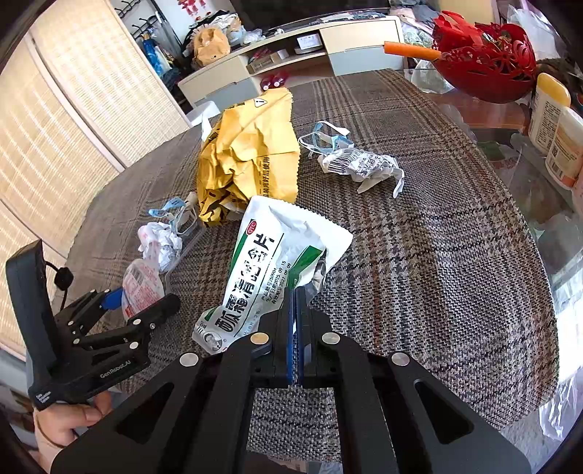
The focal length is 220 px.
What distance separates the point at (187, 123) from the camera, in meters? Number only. 1.006
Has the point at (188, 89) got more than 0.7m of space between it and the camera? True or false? True
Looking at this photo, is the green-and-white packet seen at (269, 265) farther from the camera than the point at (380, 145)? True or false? False
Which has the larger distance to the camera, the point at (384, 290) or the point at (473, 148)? point at (473, 148)
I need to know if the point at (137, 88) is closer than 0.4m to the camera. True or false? False
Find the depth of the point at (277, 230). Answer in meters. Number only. 0.139
